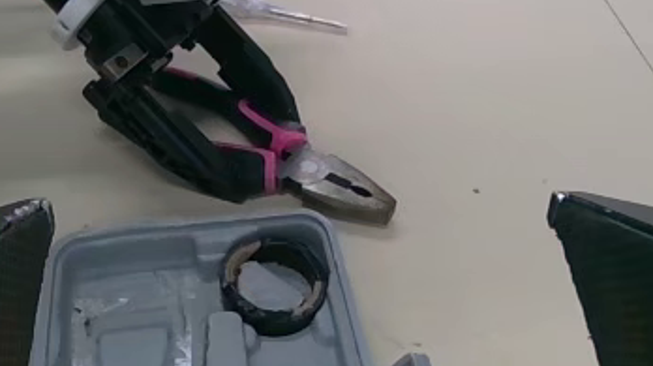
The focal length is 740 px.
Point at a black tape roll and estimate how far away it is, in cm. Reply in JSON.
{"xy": [284, 252], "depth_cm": 31.1}
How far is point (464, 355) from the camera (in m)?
0.287
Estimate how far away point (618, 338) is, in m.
0.086
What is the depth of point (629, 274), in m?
0.083
